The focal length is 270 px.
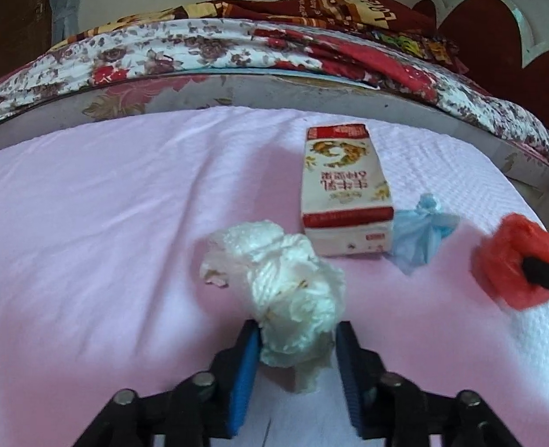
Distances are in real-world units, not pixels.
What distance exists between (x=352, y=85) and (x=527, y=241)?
12.74 inches

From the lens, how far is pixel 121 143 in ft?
0.760

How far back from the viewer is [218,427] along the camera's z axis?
0.053 m

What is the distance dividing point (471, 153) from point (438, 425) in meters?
0.442

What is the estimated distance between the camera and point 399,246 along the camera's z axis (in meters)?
0.146

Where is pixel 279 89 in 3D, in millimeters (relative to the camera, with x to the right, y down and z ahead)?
(4, -189, 345)

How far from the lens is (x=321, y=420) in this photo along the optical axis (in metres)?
0.094

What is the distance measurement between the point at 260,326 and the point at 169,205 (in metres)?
0.112

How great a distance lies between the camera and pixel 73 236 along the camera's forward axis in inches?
5.81

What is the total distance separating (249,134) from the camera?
25.5 cm

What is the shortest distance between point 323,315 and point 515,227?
0.170 metres

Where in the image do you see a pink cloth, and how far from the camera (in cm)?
(84, 246), 14.3 cm

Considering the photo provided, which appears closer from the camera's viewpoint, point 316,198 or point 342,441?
point 342,441

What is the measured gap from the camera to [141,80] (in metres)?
0.297

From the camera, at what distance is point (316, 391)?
0.340ft

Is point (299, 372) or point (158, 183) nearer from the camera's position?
point (299, 372)

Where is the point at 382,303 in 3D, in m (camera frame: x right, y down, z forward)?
(0.062, 0.045, 0.141)

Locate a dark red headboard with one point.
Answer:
(536, 70)

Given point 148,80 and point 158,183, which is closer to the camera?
point 158,183

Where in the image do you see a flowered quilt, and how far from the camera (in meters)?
(216, 53), 0.307 meters

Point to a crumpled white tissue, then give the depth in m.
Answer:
(281, 281), 0.107 m
